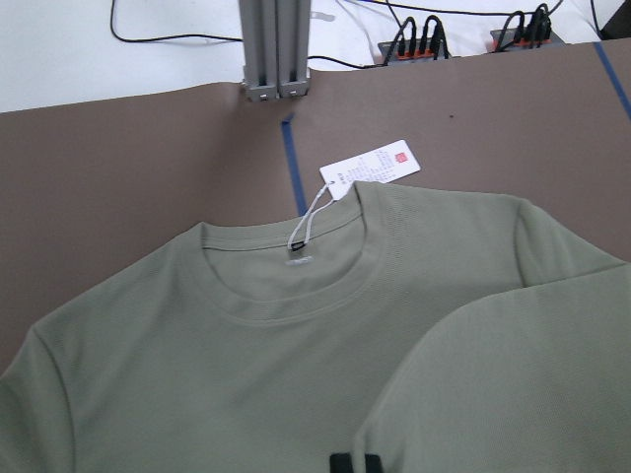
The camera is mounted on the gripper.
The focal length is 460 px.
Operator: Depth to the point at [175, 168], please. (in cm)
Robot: Roughly 46.3 centimeters.
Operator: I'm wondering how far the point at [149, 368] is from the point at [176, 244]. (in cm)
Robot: It's about 11.3 centimeters.
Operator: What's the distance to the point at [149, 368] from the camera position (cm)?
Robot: The depth is 39.2 centimeters.
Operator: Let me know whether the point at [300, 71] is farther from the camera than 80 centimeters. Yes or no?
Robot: no
